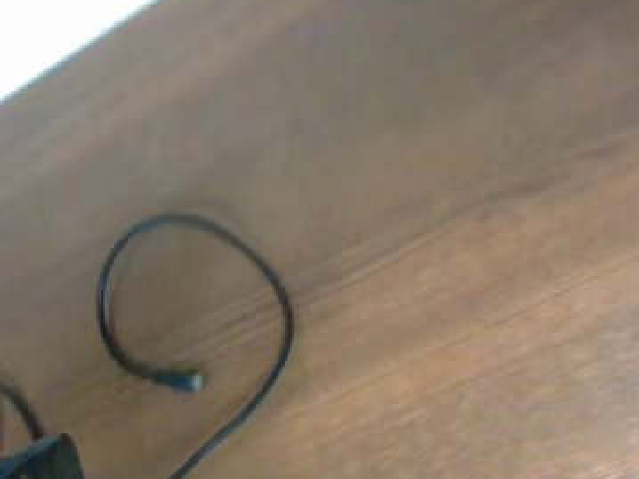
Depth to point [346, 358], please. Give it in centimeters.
It's 40.5cm away.
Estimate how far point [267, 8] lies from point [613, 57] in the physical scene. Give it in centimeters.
Estimated: 32.6cm.
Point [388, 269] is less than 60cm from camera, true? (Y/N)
Y
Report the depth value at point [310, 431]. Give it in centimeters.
About 39.5cm.
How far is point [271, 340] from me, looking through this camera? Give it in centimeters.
Roughly 43.6cm from the viewpoint.
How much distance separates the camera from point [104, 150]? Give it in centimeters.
Roughly 59.8cm from the viewpoint.
